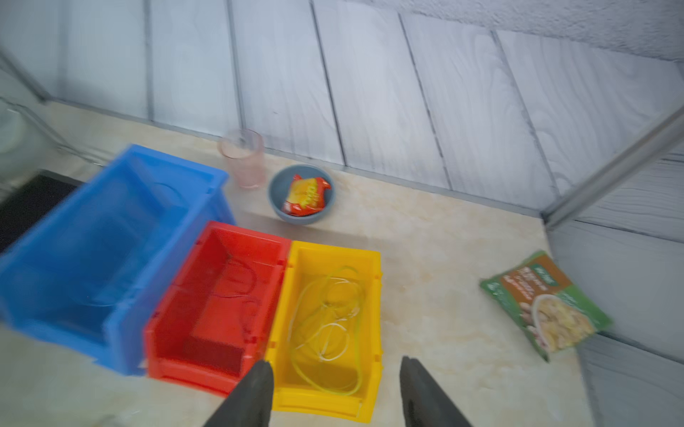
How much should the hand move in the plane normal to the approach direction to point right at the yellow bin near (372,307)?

Move 3.9 centimeters to the right and 11.5 centimeters down.

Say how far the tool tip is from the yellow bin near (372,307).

My estimate: 19.3 centimeters.

